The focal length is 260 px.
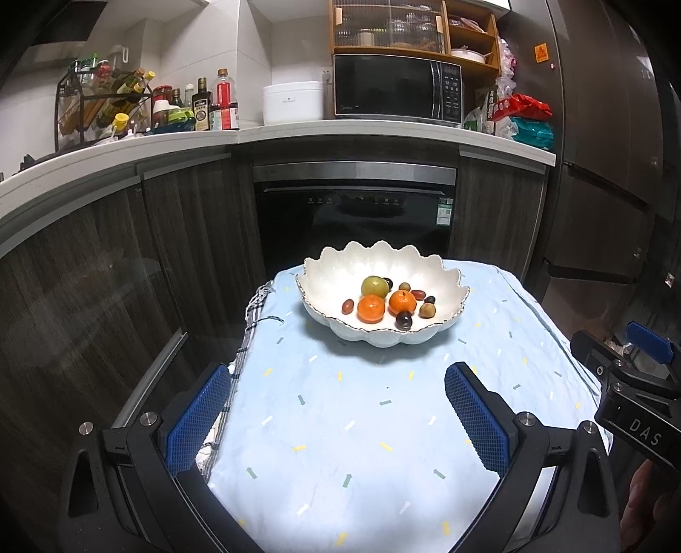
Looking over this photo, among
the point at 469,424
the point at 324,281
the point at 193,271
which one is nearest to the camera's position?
the point at 469,424

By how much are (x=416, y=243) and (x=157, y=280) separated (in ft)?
2.24

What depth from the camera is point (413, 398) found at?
0.29 meters

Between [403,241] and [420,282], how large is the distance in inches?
11.56

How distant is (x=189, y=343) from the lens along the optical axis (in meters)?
0.51

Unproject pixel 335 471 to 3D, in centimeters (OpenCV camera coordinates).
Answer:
(-0.1, 18.4, 21.6)

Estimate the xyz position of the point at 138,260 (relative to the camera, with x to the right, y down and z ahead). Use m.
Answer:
(-0.337, -0.049, 0.345)

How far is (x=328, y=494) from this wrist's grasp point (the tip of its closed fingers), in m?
0.17

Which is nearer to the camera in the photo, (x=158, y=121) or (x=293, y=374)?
(x=293, y=374)

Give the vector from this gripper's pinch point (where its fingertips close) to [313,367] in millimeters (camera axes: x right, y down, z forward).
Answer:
(-31, 71, 213)

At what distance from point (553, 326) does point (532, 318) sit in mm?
52

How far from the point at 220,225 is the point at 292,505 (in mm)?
638

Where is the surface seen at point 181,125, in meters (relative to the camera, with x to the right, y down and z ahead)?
(-0.403, -0.425, 0.484)

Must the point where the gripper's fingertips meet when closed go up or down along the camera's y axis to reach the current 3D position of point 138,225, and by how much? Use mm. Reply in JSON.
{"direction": "up", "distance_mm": 144}

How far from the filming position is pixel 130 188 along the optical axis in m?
0.30

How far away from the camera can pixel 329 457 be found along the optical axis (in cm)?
23.1

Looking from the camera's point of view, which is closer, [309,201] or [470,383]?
[470,383]

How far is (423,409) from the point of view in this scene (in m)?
0.28

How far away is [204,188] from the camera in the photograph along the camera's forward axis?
0.52 metres

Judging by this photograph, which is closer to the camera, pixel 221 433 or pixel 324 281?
pixel 221 433

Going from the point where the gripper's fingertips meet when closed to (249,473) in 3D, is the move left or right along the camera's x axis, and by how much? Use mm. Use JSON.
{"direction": "left", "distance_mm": 90}

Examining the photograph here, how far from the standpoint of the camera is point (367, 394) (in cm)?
30.5

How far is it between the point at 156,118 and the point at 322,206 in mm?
664

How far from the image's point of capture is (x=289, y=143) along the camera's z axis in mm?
627

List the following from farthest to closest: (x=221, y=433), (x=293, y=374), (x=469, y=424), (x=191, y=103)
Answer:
(x=191, y=103) > (x=293, y=374) > (x=221, y=433) > (x=469, y=424)

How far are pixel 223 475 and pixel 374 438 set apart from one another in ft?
0.55

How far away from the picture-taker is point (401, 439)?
0.25m
